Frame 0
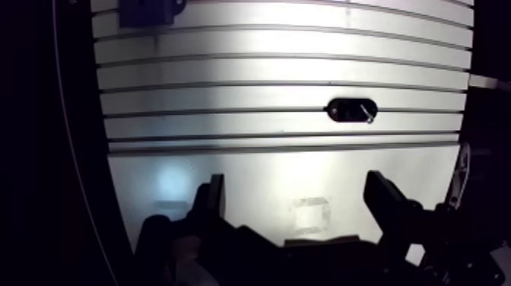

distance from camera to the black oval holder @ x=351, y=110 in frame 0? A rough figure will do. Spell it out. Twenty-one inches
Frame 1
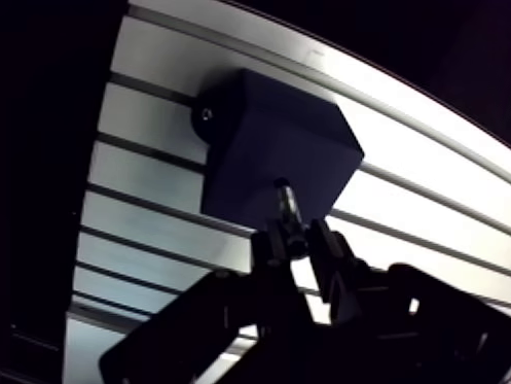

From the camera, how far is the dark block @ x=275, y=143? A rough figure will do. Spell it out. Eight inches
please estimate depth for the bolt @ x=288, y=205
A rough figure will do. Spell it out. Eight inches
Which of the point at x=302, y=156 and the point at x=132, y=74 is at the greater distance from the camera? The point at x=132, y=74
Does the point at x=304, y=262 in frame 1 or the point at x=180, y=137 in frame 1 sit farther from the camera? The point at x=304, y=262 in frame 1
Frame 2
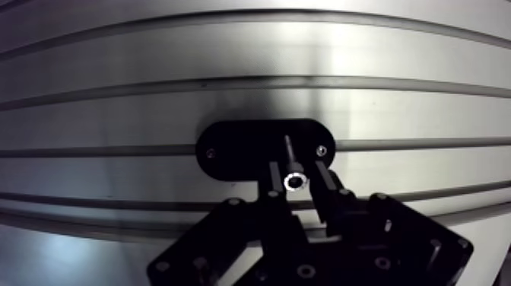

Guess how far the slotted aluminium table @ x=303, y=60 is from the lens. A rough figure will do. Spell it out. Eight inches
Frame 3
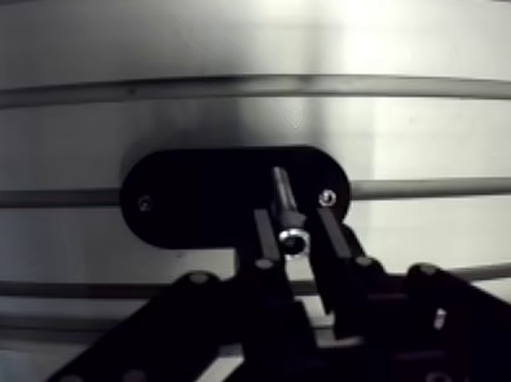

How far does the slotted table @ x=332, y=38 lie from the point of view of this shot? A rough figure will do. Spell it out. Eight inches
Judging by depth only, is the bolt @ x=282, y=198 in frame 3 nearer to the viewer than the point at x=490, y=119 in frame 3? Yes
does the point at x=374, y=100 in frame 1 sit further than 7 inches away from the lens Yes
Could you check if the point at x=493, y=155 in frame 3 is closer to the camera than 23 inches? Yes
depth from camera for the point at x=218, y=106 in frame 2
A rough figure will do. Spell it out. Eight inches
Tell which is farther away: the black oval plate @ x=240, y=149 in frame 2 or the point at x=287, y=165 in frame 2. The black oval plate @ x=240, y=149 in frame 2
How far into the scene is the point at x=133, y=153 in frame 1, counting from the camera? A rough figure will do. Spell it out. Twelve inches
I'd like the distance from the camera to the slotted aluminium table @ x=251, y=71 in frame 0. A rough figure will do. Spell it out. Twenty inches
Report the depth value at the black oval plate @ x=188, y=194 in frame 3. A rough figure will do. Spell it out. Nine inches
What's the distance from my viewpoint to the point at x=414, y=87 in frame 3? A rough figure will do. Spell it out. Nine inches
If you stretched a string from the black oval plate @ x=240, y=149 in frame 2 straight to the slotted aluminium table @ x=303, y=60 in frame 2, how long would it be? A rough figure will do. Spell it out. Three inches
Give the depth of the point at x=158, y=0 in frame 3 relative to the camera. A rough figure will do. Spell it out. Eight inches
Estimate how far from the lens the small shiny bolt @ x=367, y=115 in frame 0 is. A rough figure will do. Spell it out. Twenty inches
